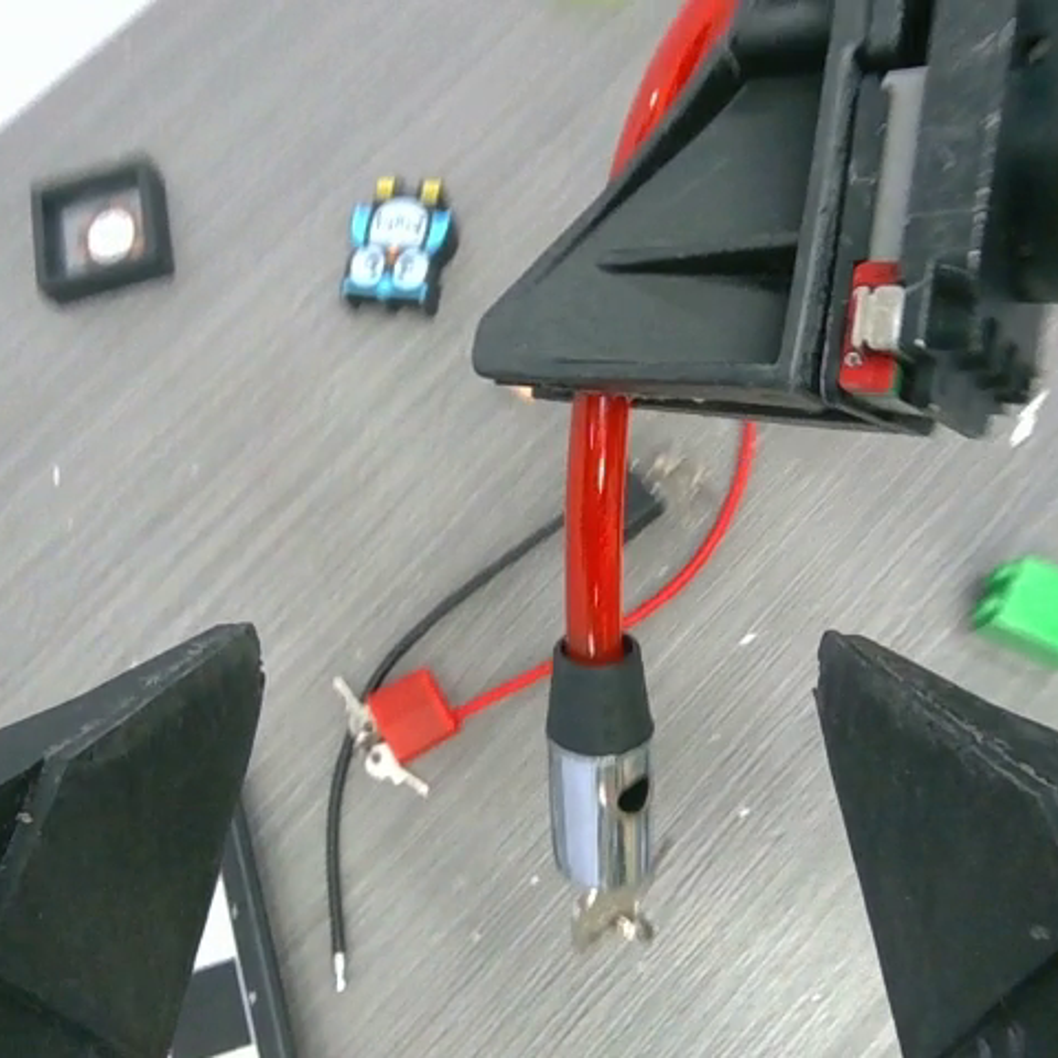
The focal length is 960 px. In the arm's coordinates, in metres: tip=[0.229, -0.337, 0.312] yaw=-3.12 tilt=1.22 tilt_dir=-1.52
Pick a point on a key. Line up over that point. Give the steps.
Key: at (380, 765)
Going straight down, the gripper lands at: (562, 707)
Gap right in the picture: about -0.102 m
Gap up in the picture: about 0.015 m (as if seen from straight overhead; perspective puts the point's pixel below the landing spot)
Picture right, in the arm's axes = (cos(yaw), sin(yaw)) = (cos(-3.12), sin(-3.12)) = (-1.000, -0.022)
Picture up, in the arm's axes = (-sin(yaw), cos(yaw)) = (0.022, -1.000)
Move = gap right * picture right + gap up * picture up = -0.102 * (-1.000, -0.022) + 0.015 * (0.022, -1.000) = (0.102, -0.013) m
Goal = tip + move = (0.229, -0.337) + (0.102, -0.013) = (0.331, -0.350) m
Length of the move = sqrt(0.102^2 + (-0.013)^2) = 0.103 m
Lined up already (within 0.02 m)? 0.103 >= 0.02, so no
